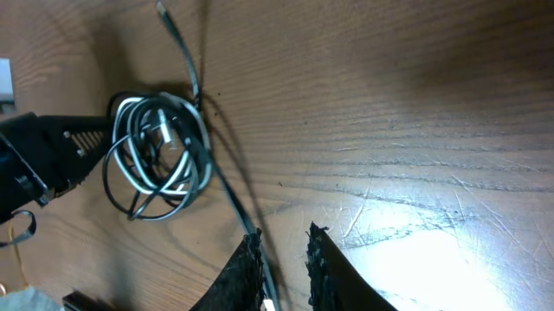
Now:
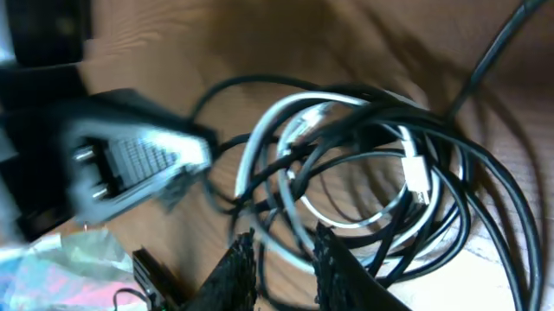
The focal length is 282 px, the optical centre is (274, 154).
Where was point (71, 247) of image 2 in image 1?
out of view
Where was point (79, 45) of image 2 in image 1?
moved
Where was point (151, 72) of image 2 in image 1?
[55, 106]
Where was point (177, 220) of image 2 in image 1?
[103, 245]
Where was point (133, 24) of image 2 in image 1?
[30, 61]
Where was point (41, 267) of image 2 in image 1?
out of view
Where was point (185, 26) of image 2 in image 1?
[81, 56]
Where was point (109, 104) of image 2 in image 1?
moved
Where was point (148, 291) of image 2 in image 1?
out of view
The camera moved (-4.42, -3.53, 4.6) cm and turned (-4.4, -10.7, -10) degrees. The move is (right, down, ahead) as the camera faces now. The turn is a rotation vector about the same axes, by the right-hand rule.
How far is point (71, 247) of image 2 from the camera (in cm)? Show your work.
Same point in image 1: out of view, so can't triangulate
Estimated depth ≈ 81.8 cm
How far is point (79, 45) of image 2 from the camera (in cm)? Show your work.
Same point in image 1: it moved, so can't triangulate
Estimated depth ≈ 15.6 cm
